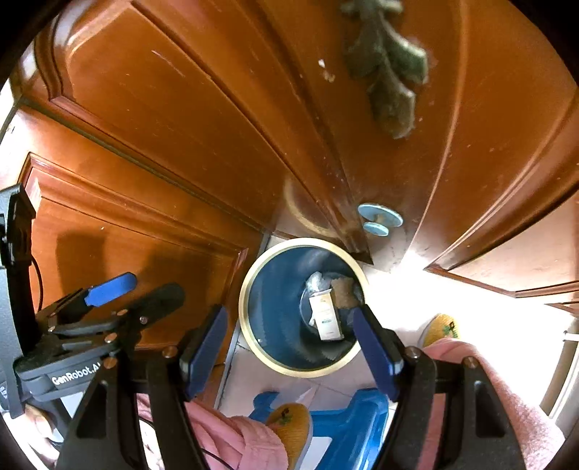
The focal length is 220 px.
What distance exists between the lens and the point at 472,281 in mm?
323

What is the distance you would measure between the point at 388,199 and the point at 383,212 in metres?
0.015

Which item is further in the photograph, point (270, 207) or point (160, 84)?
point (270, 207)

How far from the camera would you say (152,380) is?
2.13 inches

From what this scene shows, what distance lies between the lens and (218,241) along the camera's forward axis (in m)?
0.471

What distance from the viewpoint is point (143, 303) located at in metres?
0.110

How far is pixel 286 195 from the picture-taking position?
22.2 cm

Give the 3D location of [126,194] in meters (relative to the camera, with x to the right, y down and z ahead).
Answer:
(-0.246, -0.082, 0.259)

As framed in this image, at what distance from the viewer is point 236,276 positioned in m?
0.561

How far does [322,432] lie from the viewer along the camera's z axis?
0.334 m

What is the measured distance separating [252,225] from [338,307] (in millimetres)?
293

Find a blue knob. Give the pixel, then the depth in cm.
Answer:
(379, 217), 15.1 cm

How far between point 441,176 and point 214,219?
429mm

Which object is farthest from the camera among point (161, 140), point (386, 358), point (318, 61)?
point (161, 140)

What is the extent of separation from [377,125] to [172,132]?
157mm

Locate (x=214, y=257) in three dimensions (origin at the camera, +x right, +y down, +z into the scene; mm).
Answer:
(-168, 19, 474)

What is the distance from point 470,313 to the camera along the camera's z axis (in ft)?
1.292

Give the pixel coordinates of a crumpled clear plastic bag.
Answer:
(317, 281)

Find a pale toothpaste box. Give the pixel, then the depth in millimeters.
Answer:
[325, 318], 514 millimeters

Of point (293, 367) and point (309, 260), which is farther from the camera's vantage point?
point (309, 260)
